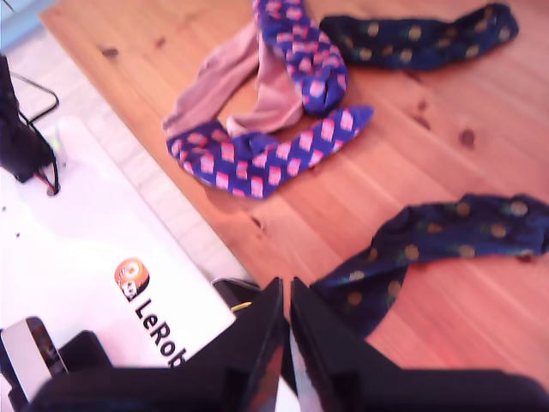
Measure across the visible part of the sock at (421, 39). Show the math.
Physical size ≈ 22.6 cm
Edges: (338, 46), (517, 32)
Apparent size = √((517 - 338)² + (46 - 32)²) = 180 px
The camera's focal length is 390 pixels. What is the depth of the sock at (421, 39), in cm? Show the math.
Distance = focal length · physical size / apparent size = 390 · 22.6 / 180 = 49.0 cm
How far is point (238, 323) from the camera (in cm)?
9.7
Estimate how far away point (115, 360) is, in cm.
39.4
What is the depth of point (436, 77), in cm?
50.0
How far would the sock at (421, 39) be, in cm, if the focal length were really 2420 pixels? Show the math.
Distance = focal length · physical size / apparent size = 2420 · 22.6 / 180 = 303.8 cm
